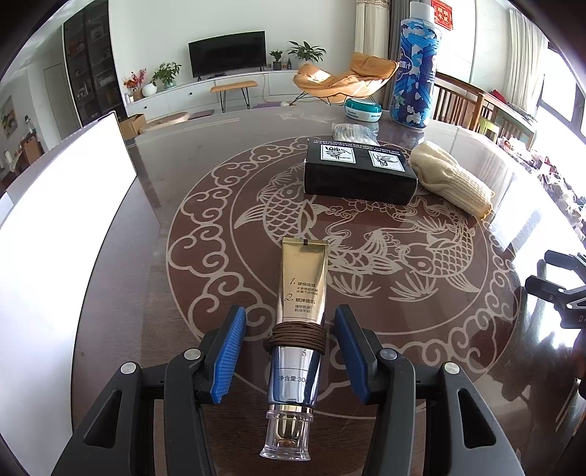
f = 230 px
<question>What's the extra depth of the spot at pixel (200,290) beyond the spot at pixel (294,408) in metres? Tell me briefly.</question>
<answer>The spot at pixel (200,290) sits 0.064 m further back.</answer>
<question>Could you work out the distance between the spot at pixel (454,234) and the spot at pixel (223,153) in metres? Tell me briefly.</question>
<answer>About 0.284 m.</answer>
<question>Given the spot at pixel (327,309) and the spot at pixel (454,234), return the one closer to the camera. Tell me briefly.</question>
<answer>The closer one is the spot at pixel (327,309).</answer>
